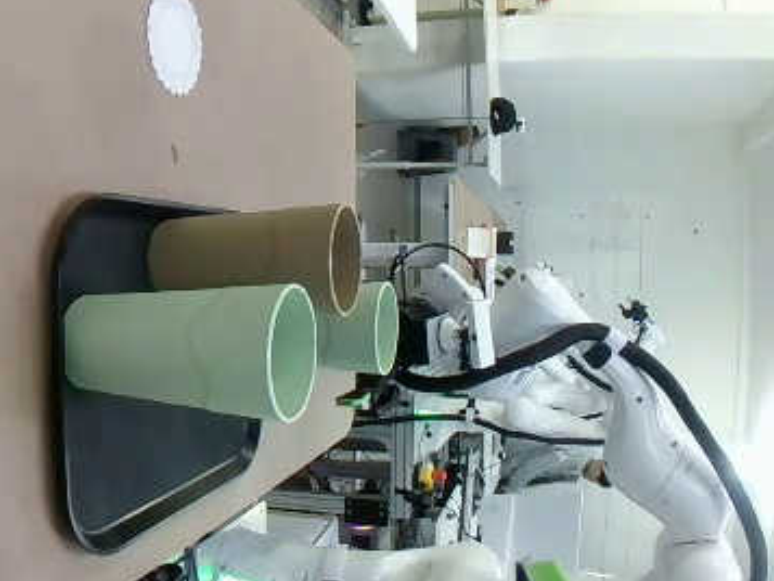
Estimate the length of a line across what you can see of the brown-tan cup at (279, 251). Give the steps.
Real size ≈ 16.2 cm
Opposite edges: (155, 233), (361, 263)
Size in pixels = √((361 - 155)² + (263 - 233)²) = 208 px
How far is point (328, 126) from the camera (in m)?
0.991
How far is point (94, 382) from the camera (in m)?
0.485
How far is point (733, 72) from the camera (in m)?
3.757
